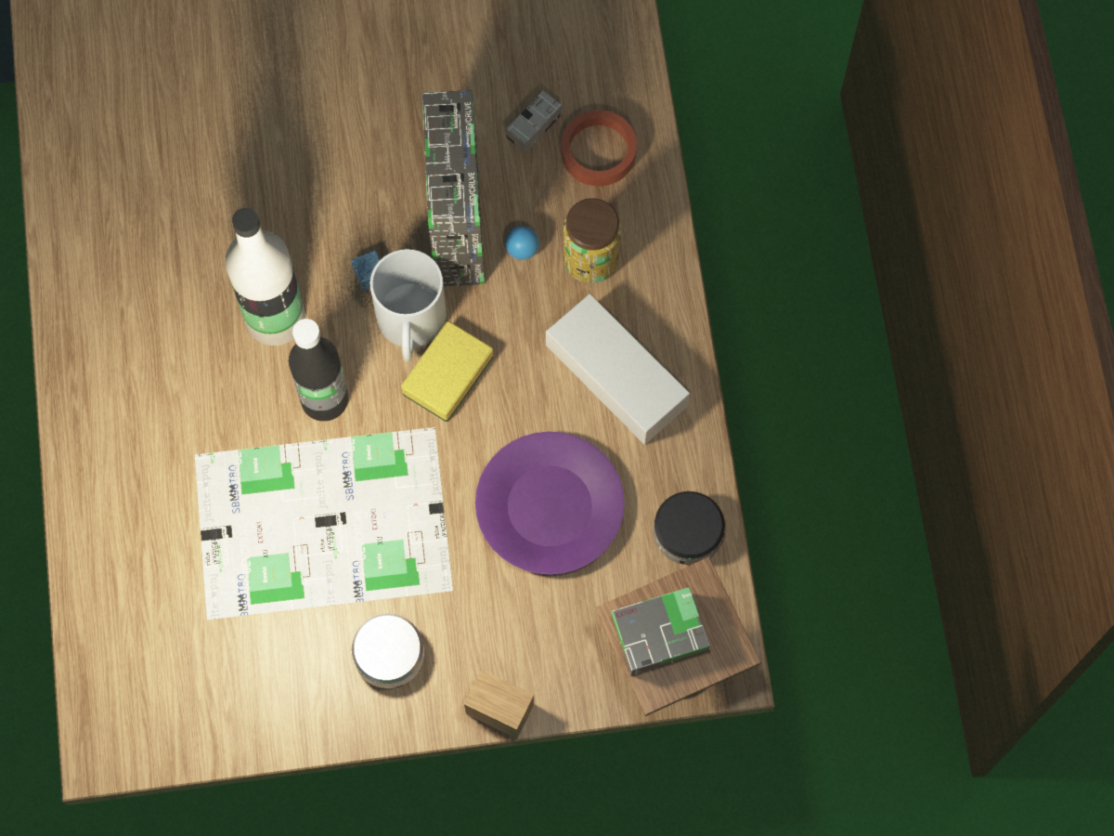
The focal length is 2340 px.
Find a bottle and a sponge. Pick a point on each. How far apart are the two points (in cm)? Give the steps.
Bottle: at (317, 373), depth ≈ 275.2 cm
Sponge: at (446, 371), depth ≈ 288.3 cm
Difference in the image plane ≈ 14.6 cm
Depth difference = 288.3 - 275.2 = 13.1 cm
Straight-line distance = √(difference in the image plane² + depth difference²) = √(14.6² + 13.1²) = 19.6 cm
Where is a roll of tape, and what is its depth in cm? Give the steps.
Pixel: (603, 121)
Edge pixels: (562, 148), (636, 148)
Span in pixels = 636 - 562 = 74 px
Actual span ≈ 9.5 cm
Distance = focal length · actual span / span in pixels = 2340 · 9.5 / 74 = 300.4 cm
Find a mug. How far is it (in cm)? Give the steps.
Pixel: (408, 299)
Edge pixels: (399, 250), (418, 345)
Span in pixels = √((418 - 399)² + (345 - 250)²) = 97 px
Actual span ≈ 12.3 cm
Distance = focal length · actual span / span in pixels = 2340 · 12.3 / 97 = 296.7 cm
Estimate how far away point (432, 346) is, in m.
2.894
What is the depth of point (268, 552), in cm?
283.9
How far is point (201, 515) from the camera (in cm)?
285.4
